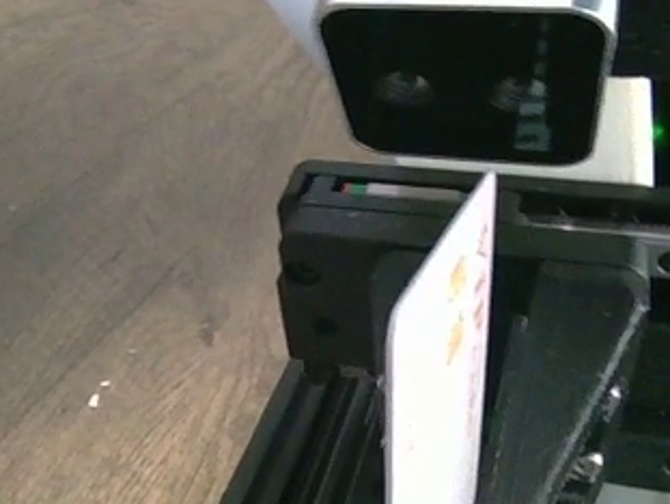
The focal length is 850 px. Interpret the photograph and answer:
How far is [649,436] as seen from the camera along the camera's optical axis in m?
0.183

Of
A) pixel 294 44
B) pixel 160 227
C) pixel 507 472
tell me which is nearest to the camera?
pixel 507 472

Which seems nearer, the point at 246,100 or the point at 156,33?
the point at 156,33

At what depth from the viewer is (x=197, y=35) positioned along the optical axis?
20.71 inches

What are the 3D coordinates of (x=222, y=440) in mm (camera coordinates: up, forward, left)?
(-83, 364, 49)

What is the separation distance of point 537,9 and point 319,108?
0.506 meters

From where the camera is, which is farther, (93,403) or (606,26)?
(93,403)

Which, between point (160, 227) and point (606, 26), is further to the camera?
point (160, 227)

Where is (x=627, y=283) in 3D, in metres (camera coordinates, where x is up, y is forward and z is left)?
(-0.006, 0.152, -0.052)

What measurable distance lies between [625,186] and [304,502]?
0.259 metres

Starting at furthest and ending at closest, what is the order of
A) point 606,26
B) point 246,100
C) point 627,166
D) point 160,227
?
point 246,100 → point 160,227 → point 627,166 → point 606,26

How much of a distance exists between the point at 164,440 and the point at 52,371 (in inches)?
2.16

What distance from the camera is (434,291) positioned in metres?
0.088

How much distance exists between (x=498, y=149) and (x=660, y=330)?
60 millimetres

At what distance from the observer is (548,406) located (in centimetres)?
14.2

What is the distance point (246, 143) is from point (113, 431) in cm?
23.4

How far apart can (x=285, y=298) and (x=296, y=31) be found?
1.765 feet

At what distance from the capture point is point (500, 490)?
13.6cm

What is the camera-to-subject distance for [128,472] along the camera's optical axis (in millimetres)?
315

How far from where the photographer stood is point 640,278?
0.153m

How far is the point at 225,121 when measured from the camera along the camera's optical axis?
0.501 metres

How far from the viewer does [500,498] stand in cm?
13.5

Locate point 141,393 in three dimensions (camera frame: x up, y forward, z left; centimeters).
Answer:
(-5.8, 34.1, 8.0)
